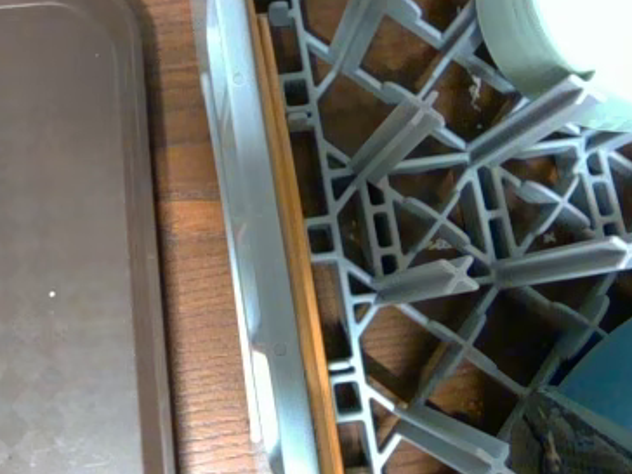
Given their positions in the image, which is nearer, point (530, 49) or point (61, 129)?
point (530, 49)

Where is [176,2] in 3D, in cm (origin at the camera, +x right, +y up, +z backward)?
(-7.0, 11.7, -27.2)

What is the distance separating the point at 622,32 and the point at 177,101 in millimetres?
176

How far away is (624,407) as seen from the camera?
0.611ft

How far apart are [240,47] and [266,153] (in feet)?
0.110

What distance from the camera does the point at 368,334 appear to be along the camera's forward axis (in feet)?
0.846

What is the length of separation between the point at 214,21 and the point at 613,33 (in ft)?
0.413

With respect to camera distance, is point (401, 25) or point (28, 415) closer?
point (28, 415)

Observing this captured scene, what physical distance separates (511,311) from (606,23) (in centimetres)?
12.5

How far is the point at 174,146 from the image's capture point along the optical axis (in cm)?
26.0

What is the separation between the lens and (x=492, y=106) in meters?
0.284

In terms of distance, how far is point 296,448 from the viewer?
0.149m

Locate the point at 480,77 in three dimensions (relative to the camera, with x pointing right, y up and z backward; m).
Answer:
(0.074, 0.074, -0.273)

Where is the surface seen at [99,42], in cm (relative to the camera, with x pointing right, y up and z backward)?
(-10.5, 9.5, -26.0)

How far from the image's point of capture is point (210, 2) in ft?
0.581

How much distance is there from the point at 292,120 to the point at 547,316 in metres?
0.137

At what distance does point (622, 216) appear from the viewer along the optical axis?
0.272 meters

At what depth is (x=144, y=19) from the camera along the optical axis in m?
0.268

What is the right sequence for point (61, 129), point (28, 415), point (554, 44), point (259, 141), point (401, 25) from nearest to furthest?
point (259, 141) < point (554, 44) < point (28, 415) < point (61, 129) < point (401, 25)

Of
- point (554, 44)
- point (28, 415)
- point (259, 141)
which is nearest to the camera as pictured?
point (259, 141)

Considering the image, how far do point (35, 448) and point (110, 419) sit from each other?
34mm

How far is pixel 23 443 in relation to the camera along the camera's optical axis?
22.7 centimetres

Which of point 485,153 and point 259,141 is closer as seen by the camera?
point 259,141
